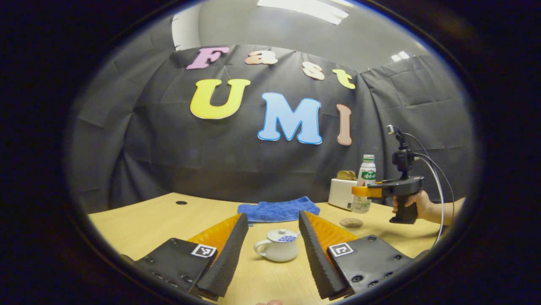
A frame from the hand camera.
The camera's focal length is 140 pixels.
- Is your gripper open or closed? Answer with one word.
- Open
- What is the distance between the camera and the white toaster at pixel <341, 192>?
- The camera is separated from the white toaster at pixel <341, 192> by 624 mm.
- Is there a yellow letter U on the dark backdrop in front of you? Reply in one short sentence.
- Yes, a yellow letter U is on the dark backdrop.
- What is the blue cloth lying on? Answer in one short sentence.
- The blue cloth is lying on the light wooden table.
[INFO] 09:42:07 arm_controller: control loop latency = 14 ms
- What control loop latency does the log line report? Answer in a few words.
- 14 ms
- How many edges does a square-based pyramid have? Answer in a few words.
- Eight edges
